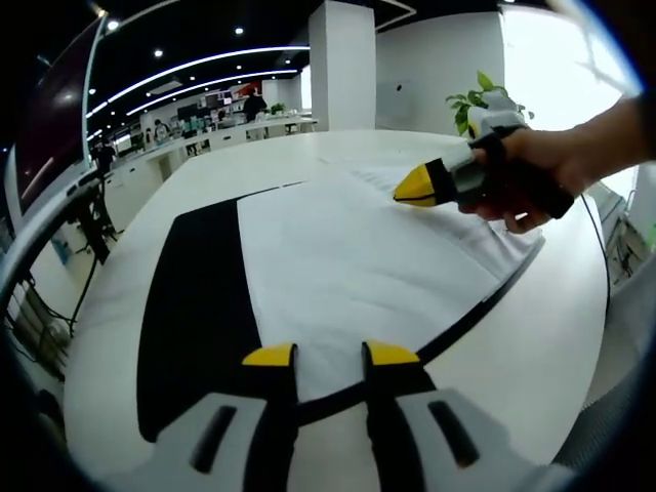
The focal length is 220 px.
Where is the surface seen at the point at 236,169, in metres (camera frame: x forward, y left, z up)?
(0.468, 0.229, 0.186)

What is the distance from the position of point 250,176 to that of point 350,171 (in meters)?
0.204

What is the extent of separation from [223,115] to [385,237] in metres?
4.696

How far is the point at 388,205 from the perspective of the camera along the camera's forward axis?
257mm

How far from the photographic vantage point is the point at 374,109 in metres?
2.552

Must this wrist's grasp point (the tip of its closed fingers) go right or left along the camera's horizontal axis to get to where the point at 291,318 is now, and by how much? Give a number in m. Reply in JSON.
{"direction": "left", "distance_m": 0.030}

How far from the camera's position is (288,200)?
292 millimetres

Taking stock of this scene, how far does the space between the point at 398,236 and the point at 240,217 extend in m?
0.194

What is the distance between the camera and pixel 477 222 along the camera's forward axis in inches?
8.67

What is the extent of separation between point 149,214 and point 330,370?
43.0 centimetres

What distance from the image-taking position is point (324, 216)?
0.248 meters

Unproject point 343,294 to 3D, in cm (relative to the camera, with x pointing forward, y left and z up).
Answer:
(15.6, -1.0, -3.6)

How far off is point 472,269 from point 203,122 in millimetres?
5312

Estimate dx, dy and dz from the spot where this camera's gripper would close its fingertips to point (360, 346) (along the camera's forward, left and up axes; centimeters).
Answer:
(0.6, -1.5, -0.4)

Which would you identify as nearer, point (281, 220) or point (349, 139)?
point (281, 220)

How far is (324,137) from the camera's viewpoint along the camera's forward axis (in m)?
0.778

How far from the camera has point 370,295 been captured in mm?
154

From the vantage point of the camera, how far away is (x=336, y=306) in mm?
148

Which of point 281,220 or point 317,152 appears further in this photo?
point 317,152

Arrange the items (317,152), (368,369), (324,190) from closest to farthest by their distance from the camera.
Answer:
1. (368,369)
2. (324,190)
3. (317,152)

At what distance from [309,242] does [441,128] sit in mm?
2934

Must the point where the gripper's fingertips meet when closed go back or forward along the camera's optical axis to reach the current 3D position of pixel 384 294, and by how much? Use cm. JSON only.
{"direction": "forward", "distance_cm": 3.7}

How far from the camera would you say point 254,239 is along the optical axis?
22.1cm

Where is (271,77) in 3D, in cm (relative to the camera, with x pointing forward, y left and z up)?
(489.4, 179.4, 512.6)

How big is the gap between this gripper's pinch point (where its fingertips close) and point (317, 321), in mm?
28

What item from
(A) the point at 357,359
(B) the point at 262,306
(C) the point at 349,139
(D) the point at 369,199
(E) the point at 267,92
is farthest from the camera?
(E) the point at 267,92

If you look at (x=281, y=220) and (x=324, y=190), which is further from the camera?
(x=324, y=190)
